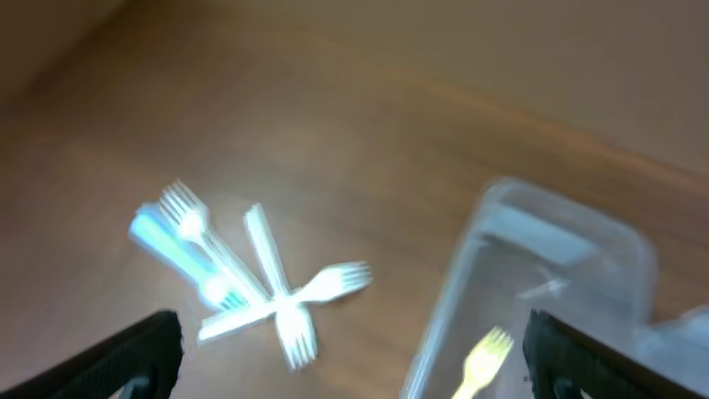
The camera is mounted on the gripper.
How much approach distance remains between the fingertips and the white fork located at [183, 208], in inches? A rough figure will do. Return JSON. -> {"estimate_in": 11}
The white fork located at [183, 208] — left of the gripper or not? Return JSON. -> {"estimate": true}
